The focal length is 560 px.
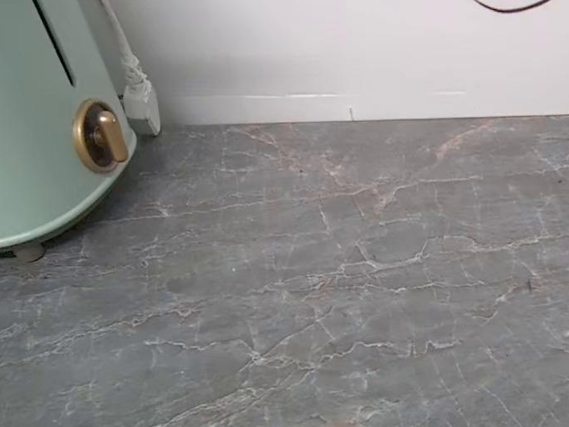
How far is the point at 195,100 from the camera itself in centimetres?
51.5

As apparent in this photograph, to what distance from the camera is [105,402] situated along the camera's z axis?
269mm

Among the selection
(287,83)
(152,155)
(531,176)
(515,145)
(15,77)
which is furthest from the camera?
(287,83)

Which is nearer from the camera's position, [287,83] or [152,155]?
[152,155]

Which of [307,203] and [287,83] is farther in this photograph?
[287,83]

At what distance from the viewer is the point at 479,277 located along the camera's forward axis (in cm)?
28.2

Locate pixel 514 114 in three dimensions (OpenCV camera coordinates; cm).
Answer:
(19.4, -7.9, 45.2)

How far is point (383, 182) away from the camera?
373 millimetres

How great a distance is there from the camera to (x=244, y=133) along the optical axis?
1.503ft

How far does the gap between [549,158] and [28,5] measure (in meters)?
0.30

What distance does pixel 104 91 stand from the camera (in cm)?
38.4

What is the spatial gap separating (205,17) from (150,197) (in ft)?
0.50

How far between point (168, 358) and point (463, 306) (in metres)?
0.14

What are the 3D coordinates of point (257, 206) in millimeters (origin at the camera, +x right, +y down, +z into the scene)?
(-12, -2, 374)

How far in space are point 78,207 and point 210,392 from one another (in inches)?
5.80

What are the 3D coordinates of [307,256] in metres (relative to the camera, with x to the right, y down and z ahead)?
(0.015, 0.024, 0.325)

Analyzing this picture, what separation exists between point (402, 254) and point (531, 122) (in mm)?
176

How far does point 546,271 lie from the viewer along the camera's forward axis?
0.904ft

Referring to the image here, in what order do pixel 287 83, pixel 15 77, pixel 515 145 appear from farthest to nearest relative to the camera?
1. pixel 287 83
2. pixel 515 145
3. pixel 15 77

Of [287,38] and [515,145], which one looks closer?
[515,145]

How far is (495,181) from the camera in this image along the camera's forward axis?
35.1 centimetres

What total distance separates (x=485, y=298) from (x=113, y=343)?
18.3 centimetres

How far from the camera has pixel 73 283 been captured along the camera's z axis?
1.122 ft
